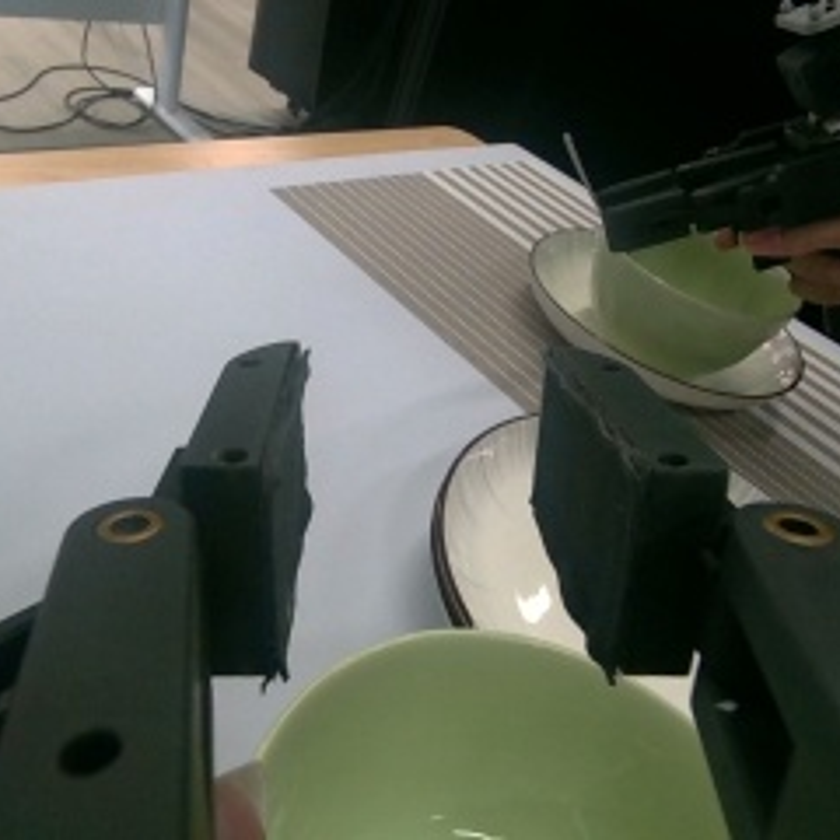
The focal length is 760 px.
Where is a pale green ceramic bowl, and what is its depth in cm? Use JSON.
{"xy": [691, 306], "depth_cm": 40.0}
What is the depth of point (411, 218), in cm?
55.1
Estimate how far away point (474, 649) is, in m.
0.184
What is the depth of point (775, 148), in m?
0.380
